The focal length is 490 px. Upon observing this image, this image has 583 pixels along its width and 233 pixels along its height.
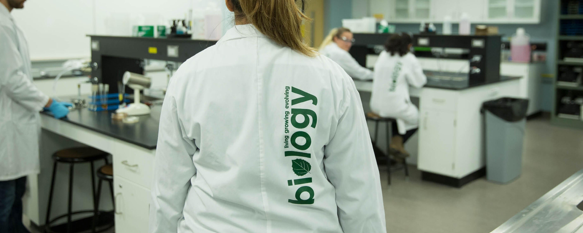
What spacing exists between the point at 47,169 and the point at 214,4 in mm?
1512

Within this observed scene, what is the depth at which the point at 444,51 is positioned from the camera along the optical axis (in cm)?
683

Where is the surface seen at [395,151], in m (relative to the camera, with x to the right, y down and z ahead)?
(0.87, 0.29, 4.12)

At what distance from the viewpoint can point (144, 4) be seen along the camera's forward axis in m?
2.78

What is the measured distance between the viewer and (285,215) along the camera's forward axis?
3.55ft

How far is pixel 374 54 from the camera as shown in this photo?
7.31 meters

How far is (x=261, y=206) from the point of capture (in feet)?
3.52

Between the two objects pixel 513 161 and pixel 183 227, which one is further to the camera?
pixel 513 161

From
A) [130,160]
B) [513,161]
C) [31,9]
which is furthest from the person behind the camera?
[31,9]

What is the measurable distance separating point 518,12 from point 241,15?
6278 mm

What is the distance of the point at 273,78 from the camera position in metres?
1.06

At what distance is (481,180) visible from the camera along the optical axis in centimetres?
399

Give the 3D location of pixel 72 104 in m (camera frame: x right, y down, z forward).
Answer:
(-1.33, -0.07, 3.02)

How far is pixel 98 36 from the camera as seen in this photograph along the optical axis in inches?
126

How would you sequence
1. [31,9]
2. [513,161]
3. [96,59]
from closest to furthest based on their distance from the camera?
[96,59]
[513,161]
[31,9]

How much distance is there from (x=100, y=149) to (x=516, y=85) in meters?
3.61

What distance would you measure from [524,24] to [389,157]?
3.78 m

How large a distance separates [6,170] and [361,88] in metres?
2.85

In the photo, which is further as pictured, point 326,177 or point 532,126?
point 532,126

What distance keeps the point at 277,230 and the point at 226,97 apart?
1.02ft

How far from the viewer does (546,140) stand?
5.29m

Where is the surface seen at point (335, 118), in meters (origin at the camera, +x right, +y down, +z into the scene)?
(0.10, 0.01, 1.09)
